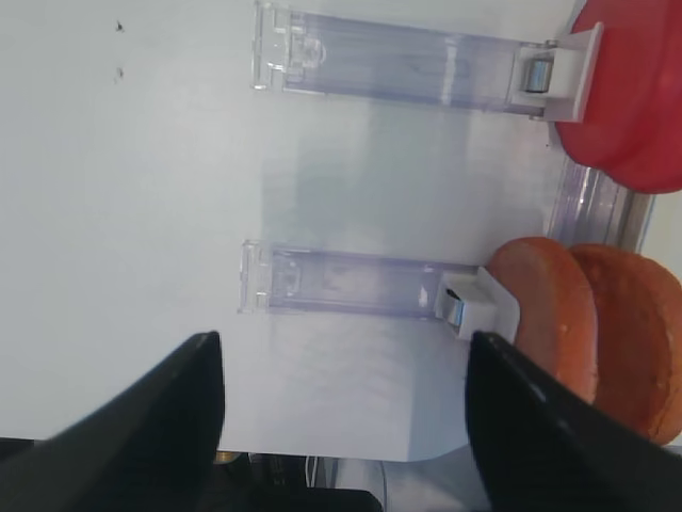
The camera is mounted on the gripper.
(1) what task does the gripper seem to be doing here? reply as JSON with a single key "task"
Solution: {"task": "handling round food-like pieces next to clear dispenser rails"}
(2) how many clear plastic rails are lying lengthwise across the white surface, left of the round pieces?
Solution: There are two clear rails across the white surface.
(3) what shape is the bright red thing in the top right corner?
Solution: Roughly round, like a disc
(4) Work out how far the point at (x=501, y=315) is from the camera's viewpoint. Use cm.
Solution: 24.5
(5) Is the spot at pixel (x=593, y=325) nearer the camera than the point at (x=207, y=104), or is it the reverse?
Solution: spot at pixel (x=593, y=325)
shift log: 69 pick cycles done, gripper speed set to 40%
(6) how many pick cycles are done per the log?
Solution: The log says 69 pick cycles are done.
